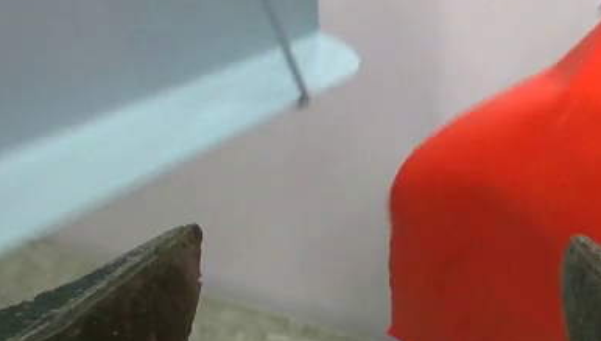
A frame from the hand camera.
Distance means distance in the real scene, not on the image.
What's the distance between the point at (x=61, y=243) and the point at (x=53, y=212)? -> ~0.818 metres
Camera-to-point at (x=61, y=243) range? -> It's roughly 0.965 metres from the lens.
Please compute the straight-line distance between the point at (x=528, y=28) and the point at (x=69, y=52). -> approx 0.530 metres
How far from the camera would you say the point at (x=212, y=114) is? -> The camera is 0.244 metres from the point at (x=212, y=114).
What's the distance from my viewpoint to the point at (x=69, y=52)? -> The camera is 0.216 metres from the point at (x=69, y=52).
What's the distance to the point at (x=47, y=307) from the camera position? -> It's 0.104 metres away.
Between the point at (x=47, y=307) and the point at (x=212, y=114), what's the distance? -> About 0.146 metres, straight-line.
